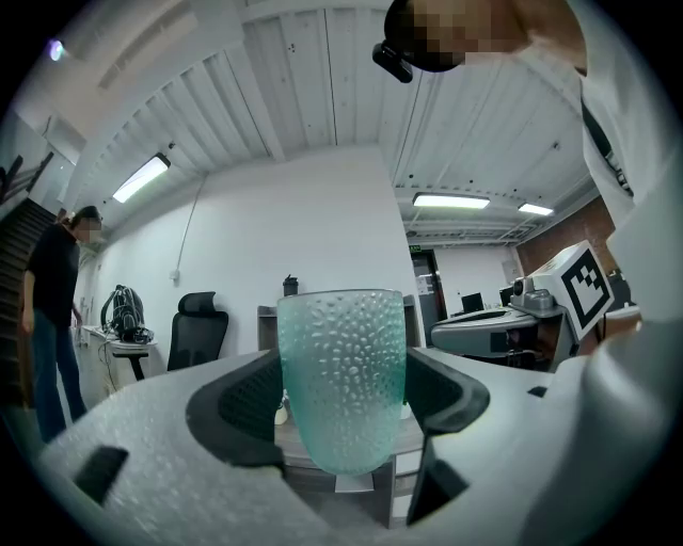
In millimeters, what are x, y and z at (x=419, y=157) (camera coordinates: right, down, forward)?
(881, -1319, 1506)

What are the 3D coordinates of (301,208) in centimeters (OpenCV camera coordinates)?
(-31.3, -48.6, 115.3)

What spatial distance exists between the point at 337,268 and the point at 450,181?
84.30 inches

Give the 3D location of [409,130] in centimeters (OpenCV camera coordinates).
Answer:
(64.8, -138.6, 120.1)

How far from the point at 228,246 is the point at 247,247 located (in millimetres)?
178

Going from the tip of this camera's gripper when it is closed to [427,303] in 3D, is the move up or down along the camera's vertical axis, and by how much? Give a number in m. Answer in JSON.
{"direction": "down", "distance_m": 0.654}

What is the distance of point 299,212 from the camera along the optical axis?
3.757 feet

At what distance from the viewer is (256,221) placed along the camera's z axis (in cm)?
114.4

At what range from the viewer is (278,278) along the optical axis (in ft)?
3.33

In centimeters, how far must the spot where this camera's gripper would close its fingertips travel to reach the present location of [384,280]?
91.4

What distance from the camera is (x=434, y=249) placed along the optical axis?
11.922 ft

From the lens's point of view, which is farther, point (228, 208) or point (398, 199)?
point (398, 199)

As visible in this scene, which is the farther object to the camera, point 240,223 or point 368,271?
point 240,223

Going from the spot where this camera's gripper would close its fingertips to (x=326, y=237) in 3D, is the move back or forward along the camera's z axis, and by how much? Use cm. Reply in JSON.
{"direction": "forward", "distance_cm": 97.2}

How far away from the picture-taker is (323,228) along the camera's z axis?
3.608ft

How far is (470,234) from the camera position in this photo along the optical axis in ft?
10.49

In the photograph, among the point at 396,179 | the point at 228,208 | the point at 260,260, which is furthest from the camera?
the point at 396,179

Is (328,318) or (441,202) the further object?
(441,202)

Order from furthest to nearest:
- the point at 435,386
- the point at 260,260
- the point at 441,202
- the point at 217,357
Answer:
the point at 441,202, the point at 260,260, the point at 217,357, the point at 435,386

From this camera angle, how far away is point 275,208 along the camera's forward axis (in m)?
1.17

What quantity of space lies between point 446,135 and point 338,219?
4.974 ft

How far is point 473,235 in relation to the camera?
3254mm

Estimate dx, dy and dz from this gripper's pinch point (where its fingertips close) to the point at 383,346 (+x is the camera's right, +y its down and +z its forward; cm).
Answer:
(0.8, -2.4, -5.1)

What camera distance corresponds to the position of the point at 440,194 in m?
1.59

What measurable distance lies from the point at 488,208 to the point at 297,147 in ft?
10.96

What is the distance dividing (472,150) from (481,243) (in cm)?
322.6

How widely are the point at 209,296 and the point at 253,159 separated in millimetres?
1445
